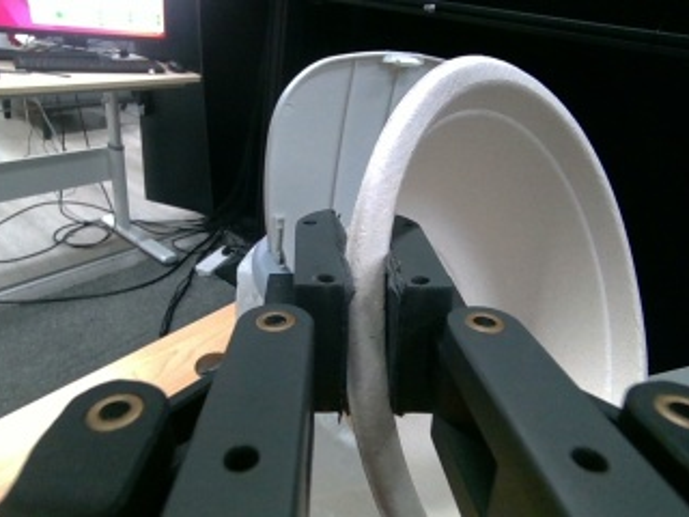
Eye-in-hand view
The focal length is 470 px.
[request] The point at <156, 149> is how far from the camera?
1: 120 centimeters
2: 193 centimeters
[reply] 2: 193 centimeters
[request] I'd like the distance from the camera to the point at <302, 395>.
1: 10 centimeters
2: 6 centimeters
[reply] 2: 6 centimeters
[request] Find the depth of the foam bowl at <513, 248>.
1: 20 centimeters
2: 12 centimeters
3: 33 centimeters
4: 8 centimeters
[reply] 1: 20 centimeters
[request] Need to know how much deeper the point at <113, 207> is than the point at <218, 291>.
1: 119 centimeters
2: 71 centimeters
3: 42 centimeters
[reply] 3: 42 centimeters
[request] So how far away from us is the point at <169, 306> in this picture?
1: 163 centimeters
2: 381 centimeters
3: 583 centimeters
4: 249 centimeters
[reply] 1: 163 centimeters
